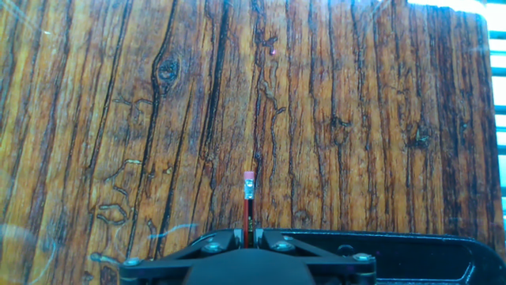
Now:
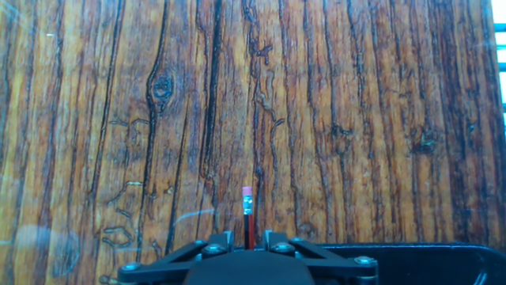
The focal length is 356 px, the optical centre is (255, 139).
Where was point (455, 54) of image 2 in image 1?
[450, 56]
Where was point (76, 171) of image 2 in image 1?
[75, 146]
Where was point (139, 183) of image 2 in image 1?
[138, 161]
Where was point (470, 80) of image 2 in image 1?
[464, 81]
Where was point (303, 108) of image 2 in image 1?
[304, 98]
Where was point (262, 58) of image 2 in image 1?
[267, 48]
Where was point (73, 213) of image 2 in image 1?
[69, 188]
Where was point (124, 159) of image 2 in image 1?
[125, 137]
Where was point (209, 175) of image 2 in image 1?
[209, 157]
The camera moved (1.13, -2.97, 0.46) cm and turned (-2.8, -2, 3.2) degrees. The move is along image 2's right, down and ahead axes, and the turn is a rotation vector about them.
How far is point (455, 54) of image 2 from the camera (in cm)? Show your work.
In image 1: (450, 56)
Lens distortion: small
With the camera's turn undone = (450, 56) rotated by (2.8, 2, -3.2) degrees = (464, 24)
Parallax in y = 24 - 54 = -30 px
Pixels from centre = 24 - 139 = -115 px
Depth = (focal length * move down - pixels from centre * move ahead) / parallax = (356 * (-2.97) - (-115) * 0.46) / (-30) = (-1057.32 - (-52.9)) / (-30) = -1004.42 / (-30) = 33.5 cm
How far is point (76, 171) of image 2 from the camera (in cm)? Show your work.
In image 1: (75, 146)
Lens distortion: small
With the camera's turn undone = (75, 146) rotated by (2.8, 2, -3.2) degrees = (91, 138)
Parallax in y = 138 - 171 = -33 px
Pixels from centre = 138 - 139 = -1 px
Depth = (focal length * move down - pixels from centre * move ahead) / parallax = (356 * (-2.97) - (-1) * 0.46) / (-33) = (-1057.32 - (-0.46)) / (-33) = -1056.86 / (-33) = 32.0 cm
